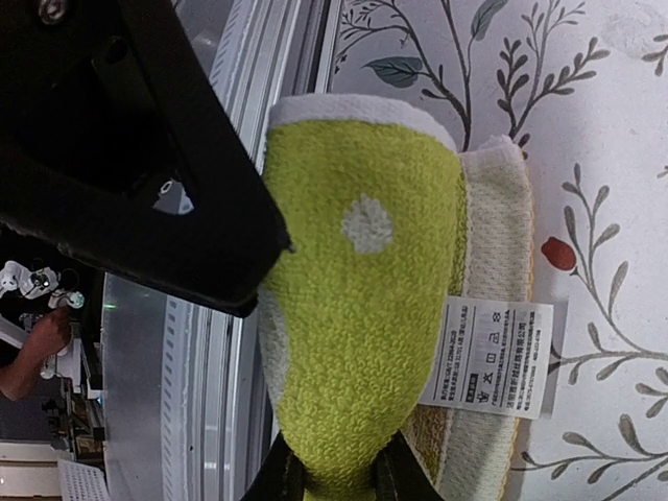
pixel (372, 462) observed depth (mm): 70
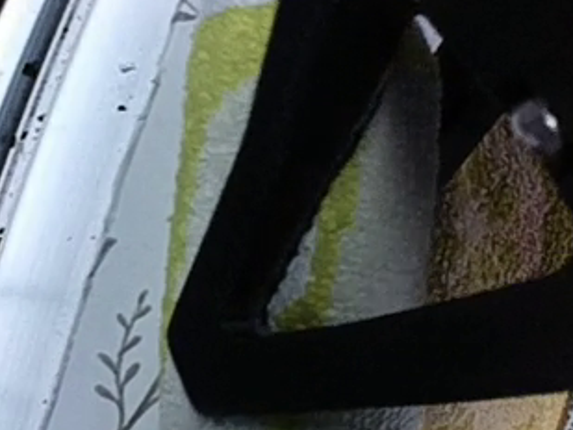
pixel (533, 338) observed depth (mm): 48
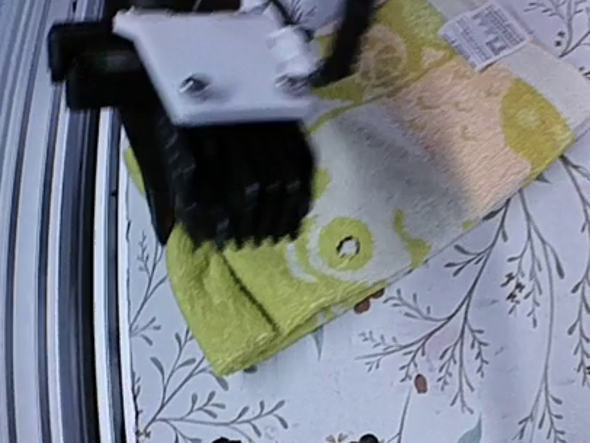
pixel (330, 398) observed depth (mm): 206
